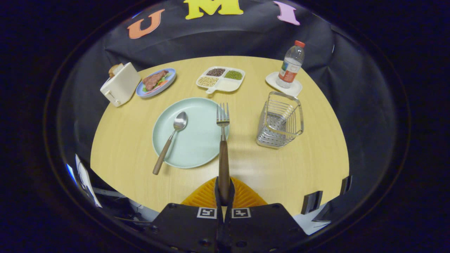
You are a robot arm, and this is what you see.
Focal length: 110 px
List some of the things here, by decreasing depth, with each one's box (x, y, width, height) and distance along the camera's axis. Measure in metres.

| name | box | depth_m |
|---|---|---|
| blue oval plate | [136, 68, 40, 30] | 0.396 |
| white divided tray | [196, 66, 49, 28] | 0.367 |
| meat | [142, 70, 26, 21] | 0.362 |
| white small tray | [265, 72, 37, 26] | 0.361 |
| spoon with wooden handle | [153, 111, 34, 64] | 0.286 |
| metal wire basket | [256, 91, 48, 58] | 0.284 |
| light green plate | [152, 98, 69, 70] | 0.267 |
| plastic bottle | [276, 40, 29, 48] | 0.237 |

